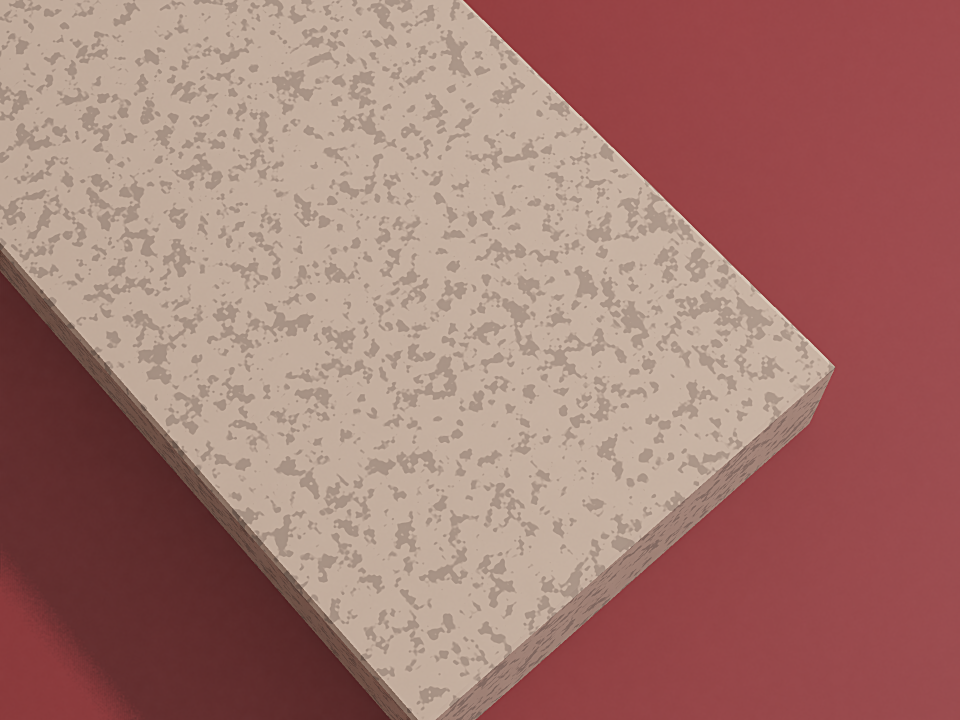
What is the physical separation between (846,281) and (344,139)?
0.10m

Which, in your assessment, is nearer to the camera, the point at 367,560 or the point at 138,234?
the point at 367,560

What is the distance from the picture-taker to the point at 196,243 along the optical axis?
1.193 feet

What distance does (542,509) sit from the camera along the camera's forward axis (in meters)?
0.34

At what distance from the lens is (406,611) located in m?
0.34

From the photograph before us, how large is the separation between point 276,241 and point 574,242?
55 mm

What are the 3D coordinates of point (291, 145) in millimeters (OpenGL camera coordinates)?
(-35, 40, -370)

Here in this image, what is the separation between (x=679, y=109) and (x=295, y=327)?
10.2cm

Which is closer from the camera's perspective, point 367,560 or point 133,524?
point 367,560

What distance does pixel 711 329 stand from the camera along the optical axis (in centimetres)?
35.7

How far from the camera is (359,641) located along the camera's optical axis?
0.34 meters

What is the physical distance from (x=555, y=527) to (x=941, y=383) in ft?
0.30

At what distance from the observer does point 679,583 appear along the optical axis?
0.38 meters

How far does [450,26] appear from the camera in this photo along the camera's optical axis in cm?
37.9

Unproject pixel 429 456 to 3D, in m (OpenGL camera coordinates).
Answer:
(-0.009, -0.017, -0.349)

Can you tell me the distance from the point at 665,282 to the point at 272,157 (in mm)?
77

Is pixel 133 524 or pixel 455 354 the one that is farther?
pixel 133 524

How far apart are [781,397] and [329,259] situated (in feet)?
0.28

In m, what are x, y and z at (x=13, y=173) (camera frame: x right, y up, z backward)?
(-0.087, 0.035, -0.369)

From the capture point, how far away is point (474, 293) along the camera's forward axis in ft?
1.18

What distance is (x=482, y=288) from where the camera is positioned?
1.181ft
